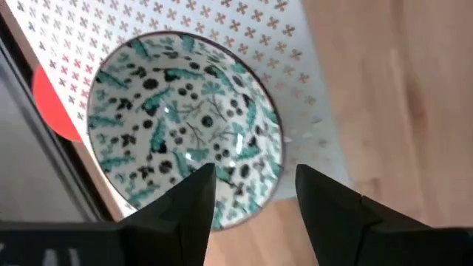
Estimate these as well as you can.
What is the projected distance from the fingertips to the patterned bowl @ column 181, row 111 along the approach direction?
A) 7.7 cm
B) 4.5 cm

A) 7.7 cm

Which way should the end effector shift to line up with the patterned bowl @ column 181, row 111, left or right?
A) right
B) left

B) left

